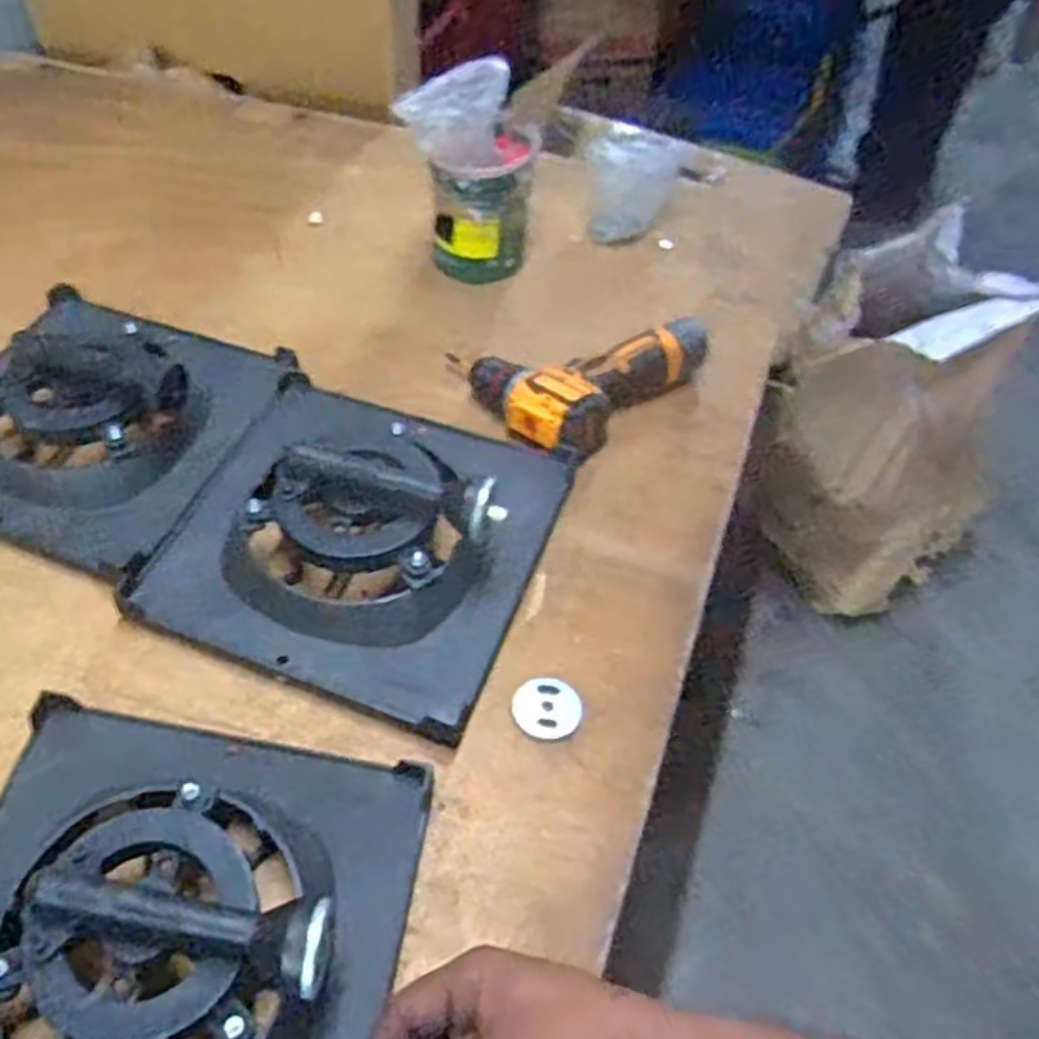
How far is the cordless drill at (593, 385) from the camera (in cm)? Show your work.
Edges: (455, 370), (706, 330)
Actual span ≈ 24.2 cm
Span in the image = √((706 - 455)² + (370 - 330)²) = 254 px
Focal length ≈ 900 px
Distance = focal length × actual span / span in the image = 900 × 24.2 / 254 = 85.7 cm
